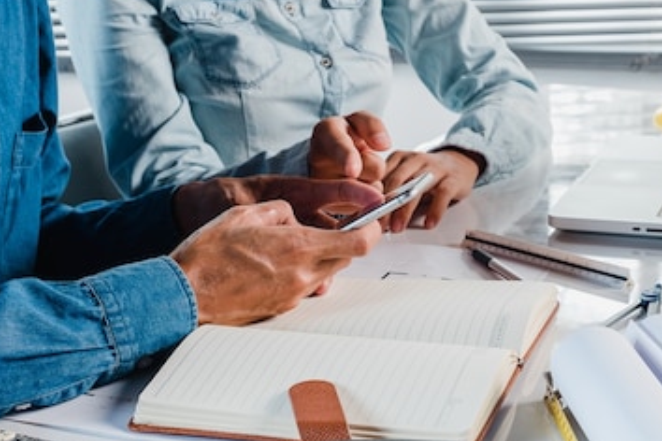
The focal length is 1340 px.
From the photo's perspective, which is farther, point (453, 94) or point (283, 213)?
point (453, 94)

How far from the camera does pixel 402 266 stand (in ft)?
4.16

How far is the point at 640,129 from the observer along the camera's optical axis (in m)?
1.90

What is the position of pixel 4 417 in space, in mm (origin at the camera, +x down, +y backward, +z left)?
(138, -942, 228)

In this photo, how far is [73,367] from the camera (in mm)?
963

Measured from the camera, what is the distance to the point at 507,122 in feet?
5.56

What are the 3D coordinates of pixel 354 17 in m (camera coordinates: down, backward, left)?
(-0.28, -1.84, -0.03)

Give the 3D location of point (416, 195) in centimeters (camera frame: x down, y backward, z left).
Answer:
(-3, -139, -9)

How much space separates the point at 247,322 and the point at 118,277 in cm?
12

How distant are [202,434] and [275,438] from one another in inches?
2.0

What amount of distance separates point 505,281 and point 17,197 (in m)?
0.48

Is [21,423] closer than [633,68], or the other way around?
[21,423]

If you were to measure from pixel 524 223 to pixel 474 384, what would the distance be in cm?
58

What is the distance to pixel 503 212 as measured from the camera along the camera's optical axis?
59.3 inches

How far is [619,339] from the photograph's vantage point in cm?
87

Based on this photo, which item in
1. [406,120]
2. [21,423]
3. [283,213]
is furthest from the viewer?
[406,120]

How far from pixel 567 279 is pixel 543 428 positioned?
1.12 ft

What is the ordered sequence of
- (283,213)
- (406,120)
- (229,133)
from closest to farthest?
1. (283,213)
2. (229,133)
3. (406,120)

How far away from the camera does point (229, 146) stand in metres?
1.74

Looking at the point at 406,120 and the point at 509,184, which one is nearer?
the point at 509,184

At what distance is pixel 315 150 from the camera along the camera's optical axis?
1404mm

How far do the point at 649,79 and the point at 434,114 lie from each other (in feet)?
1.50

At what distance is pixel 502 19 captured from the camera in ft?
9.28
